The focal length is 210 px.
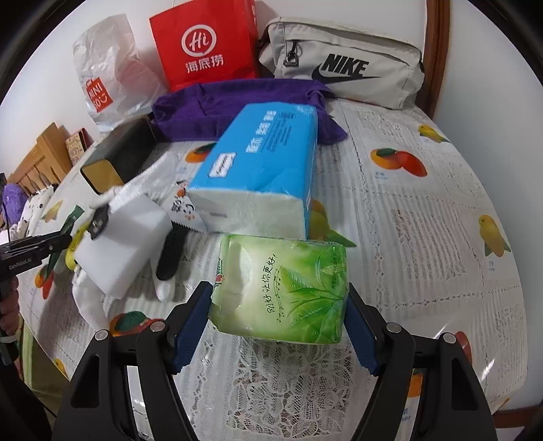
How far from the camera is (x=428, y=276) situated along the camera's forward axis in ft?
0.464

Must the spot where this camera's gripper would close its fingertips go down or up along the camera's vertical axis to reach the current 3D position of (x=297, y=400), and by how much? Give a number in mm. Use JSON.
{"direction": "down", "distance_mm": 72}

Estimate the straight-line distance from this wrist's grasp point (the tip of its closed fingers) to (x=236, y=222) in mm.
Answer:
63

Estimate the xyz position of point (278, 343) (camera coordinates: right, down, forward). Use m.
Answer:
(0.001, 0.076, 0.127)

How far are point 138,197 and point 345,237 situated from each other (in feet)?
0.558

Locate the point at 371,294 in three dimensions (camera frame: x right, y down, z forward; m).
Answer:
(0.071, 0.048, 0.140)

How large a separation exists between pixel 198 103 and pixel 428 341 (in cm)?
49.5

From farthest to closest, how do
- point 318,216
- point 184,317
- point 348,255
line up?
1. point 318,216
2. point 348,255
3. point 184,317

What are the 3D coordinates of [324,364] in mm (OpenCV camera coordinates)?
(32, 88, 114)

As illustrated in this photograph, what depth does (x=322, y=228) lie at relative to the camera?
0.178 metres

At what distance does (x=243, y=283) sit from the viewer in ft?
0.328

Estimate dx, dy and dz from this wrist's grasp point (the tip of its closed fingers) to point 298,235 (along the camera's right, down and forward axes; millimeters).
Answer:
(16, -33, 32)

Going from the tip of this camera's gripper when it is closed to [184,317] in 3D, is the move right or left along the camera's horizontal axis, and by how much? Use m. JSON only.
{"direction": "left", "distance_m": 0.039}

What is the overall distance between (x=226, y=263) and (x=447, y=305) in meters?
0.177

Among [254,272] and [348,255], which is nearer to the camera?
[254,272]

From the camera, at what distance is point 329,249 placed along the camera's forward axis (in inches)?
4.23

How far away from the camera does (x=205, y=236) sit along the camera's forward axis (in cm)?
18.1

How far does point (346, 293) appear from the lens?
0.098 metres

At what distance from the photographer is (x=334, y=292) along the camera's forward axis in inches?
3.84

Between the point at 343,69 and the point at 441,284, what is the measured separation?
396 mm

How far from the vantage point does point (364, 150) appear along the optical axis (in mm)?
242

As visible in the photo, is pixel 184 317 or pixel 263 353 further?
pixel 263 353

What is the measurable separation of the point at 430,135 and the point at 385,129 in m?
0.109

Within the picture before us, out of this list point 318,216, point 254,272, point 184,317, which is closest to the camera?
point 184,317

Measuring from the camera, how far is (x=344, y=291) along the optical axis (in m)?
0.098

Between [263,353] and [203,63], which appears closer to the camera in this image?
[263,353]

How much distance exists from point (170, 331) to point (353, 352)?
114mm
